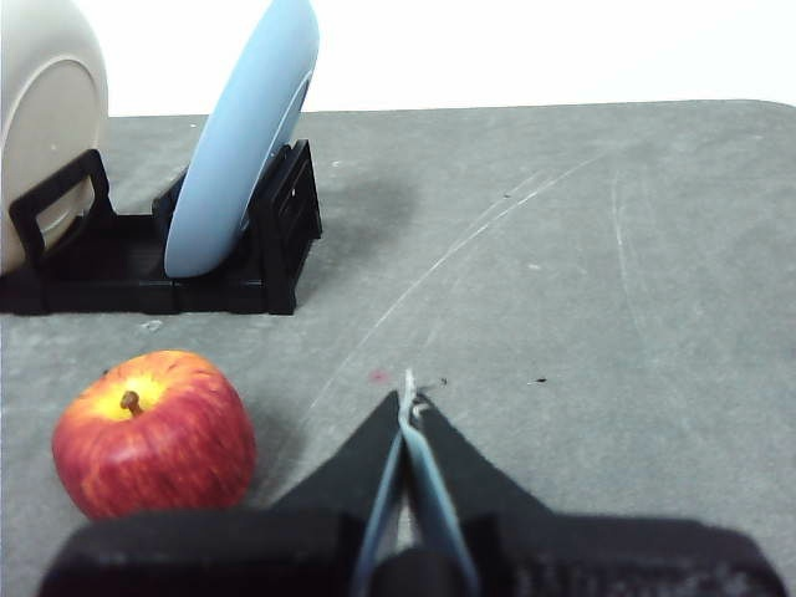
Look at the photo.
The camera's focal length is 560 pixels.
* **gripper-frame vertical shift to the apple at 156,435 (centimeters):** 4.8 down
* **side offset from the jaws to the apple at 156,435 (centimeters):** 9.0 left
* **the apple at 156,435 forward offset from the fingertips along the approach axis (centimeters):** 5.6
